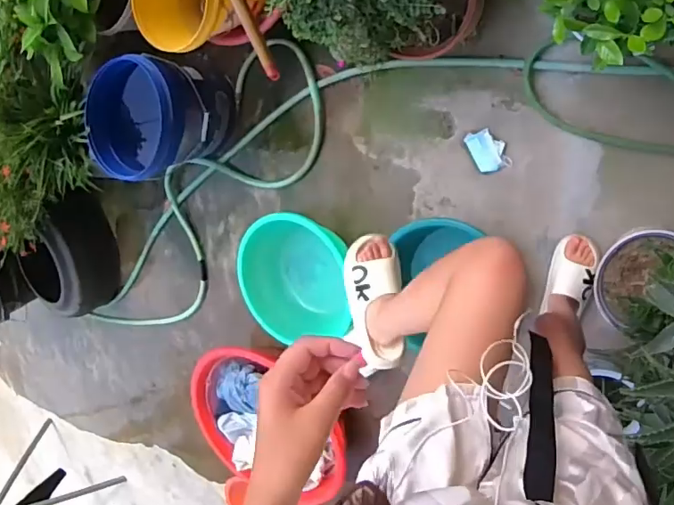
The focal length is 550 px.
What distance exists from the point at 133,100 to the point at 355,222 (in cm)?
139.6

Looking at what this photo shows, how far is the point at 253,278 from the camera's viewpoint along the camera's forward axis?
1.606 m

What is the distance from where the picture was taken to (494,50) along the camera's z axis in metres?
1.168

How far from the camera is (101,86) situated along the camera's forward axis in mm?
1366

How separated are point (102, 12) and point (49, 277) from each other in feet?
3.470

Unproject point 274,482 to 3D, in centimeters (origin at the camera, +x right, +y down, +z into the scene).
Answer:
(-5.0, 15.6, 35.1)

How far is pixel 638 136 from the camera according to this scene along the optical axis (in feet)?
3.469

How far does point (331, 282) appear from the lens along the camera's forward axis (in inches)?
59.60

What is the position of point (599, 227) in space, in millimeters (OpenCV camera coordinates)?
(586, -48, 1135)

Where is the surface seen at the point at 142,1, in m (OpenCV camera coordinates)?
(-0.498, -0.560, 1.159)

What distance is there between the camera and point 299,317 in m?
1.633

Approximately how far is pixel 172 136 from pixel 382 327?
717 millimetres

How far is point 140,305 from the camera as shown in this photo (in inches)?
80.60

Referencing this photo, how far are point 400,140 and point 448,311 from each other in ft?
2.580

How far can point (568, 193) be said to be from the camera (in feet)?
3.780

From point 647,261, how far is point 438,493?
77.8cm

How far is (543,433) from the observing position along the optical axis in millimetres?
525
